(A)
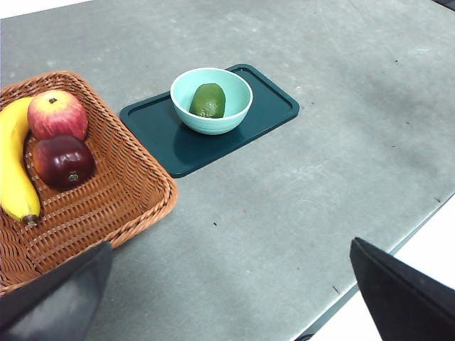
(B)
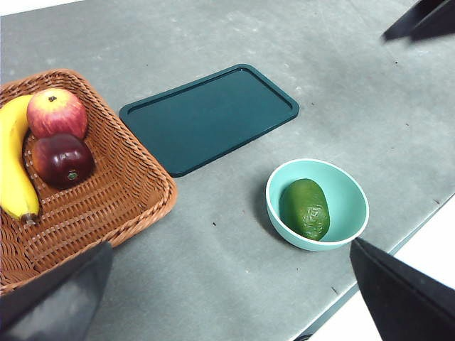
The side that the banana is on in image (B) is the left.
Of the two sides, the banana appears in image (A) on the left.
